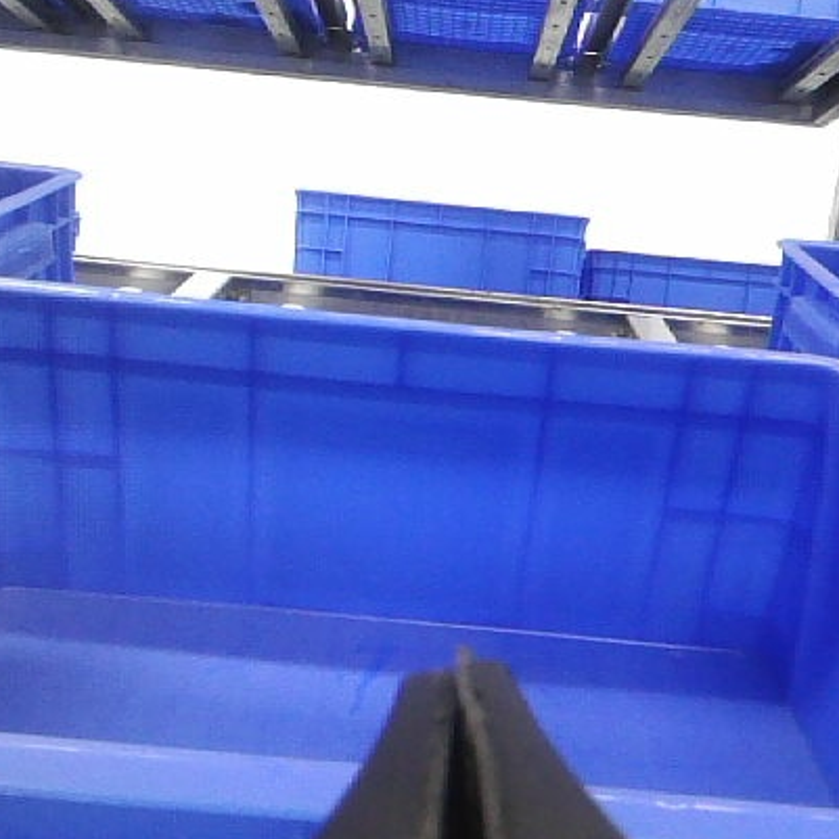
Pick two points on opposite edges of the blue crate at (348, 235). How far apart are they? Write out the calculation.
True size ~ 42.1 cm
Opposite edges: (298, 231), (581, 258)
Size in the image = sqrt((581 - 298)**2 + (258 - 231)**2) = 284 px
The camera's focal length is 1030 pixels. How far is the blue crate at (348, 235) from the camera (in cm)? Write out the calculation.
Distance from the camera = focal length * true size / size in the image = 1030 * 42.1 / 284 = 152.7 cm
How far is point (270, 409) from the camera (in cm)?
48.8
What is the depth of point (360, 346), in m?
0.476
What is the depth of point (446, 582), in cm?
52.3
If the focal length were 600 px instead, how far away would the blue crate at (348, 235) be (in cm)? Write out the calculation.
Distance from the camera = focal length * true size / size in the image = 600 * 42.1 / 284 = 88.9 cm
